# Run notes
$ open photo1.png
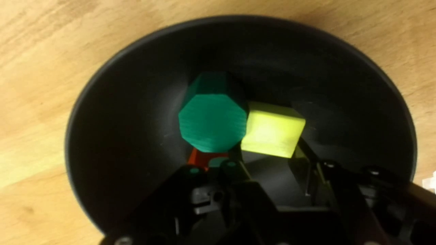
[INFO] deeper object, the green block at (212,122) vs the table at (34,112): the table
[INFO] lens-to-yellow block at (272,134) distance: 15.4cm
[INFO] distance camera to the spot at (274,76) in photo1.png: 15.4cm
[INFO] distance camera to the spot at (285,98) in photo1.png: 16.7cm
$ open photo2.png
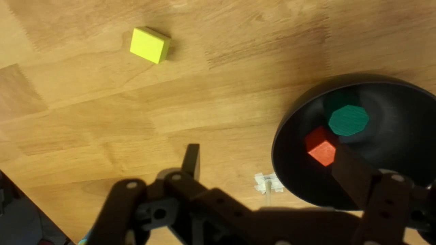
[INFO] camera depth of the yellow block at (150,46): 27.1cm
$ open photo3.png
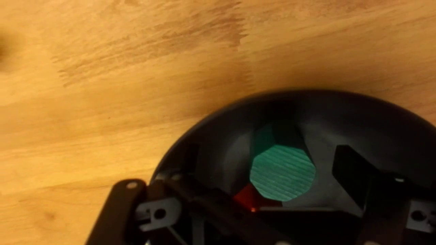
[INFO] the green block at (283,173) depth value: 14.9cm
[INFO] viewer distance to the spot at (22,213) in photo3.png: 23.8cm
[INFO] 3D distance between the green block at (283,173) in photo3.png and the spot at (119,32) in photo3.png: 13.8cm
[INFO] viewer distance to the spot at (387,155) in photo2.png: 30.2cm
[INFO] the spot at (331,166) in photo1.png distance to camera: 12.4cm
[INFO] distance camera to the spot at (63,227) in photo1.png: 25.4cm
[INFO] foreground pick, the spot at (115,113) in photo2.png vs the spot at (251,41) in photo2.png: the spot at (251,41) in photo2.png
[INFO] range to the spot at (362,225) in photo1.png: 7.7cm
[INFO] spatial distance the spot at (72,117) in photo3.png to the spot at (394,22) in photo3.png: 22.8cm
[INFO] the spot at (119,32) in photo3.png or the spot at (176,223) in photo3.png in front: the spot at (176,223) in photo3.png
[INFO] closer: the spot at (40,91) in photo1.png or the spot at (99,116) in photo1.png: the spot at (99,116) in photo1.png
